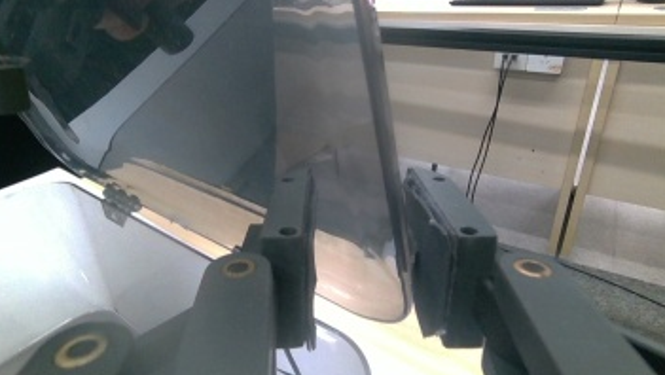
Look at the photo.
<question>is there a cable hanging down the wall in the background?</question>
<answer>yes, dark cables hang down the wall on the right.</answer>
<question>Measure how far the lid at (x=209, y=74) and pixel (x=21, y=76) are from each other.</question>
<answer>14.8 cm</answer>
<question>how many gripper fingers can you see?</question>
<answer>there are two gripper fingers.</answer>
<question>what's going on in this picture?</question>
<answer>a dark grey robot gripper is open around the edge of a see-through tinted panel, with a pale wall and some cables in the background.</answer>
